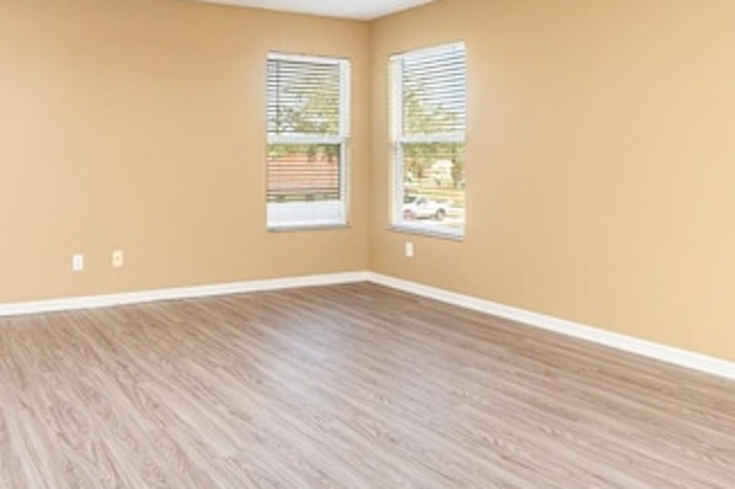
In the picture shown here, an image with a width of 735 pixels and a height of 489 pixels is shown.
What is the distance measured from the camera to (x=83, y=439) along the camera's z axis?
2734 mm

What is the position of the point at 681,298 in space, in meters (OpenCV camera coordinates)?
(1.78, 0.27, 4.36)

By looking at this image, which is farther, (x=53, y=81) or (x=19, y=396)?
(x=53, y=81)

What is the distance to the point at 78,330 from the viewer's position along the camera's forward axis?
4289 millimetres

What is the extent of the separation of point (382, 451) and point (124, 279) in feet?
9.86

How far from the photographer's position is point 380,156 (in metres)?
6.35

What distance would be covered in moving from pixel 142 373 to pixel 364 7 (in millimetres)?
3803

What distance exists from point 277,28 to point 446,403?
12.2ft

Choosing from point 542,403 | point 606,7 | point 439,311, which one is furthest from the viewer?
point 439,311

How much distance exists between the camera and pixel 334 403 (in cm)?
340

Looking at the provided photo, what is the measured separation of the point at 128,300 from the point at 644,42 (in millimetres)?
4097

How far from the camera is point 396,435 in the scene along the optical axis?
121 inches

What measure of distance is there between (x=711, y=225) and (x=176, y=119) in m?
3.75

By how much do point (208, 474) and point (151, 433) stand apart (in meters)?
0.46

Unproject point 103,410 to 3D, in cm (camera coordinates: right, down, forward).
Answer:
(-129, 81, 306)

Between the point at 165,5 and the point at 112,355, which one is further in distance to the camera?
the point at 165,5

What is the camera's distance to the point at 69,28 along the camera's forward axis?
454 cm

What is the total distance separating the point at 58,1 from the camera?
4461mm

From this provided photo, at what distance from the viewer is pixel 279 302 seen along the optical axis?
544 cm

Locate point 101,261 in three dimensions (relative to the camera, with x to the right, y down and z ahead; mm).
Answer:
(-2141, 151, 4919)

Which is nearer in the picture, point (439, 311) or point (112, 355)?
point (112, 355)

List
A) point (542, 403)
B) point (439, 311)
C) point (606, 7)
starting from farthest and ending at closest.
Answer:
point (439, 311) > point (606, 7) > point (542, 403)

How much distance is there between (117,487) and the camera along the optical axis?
239cm
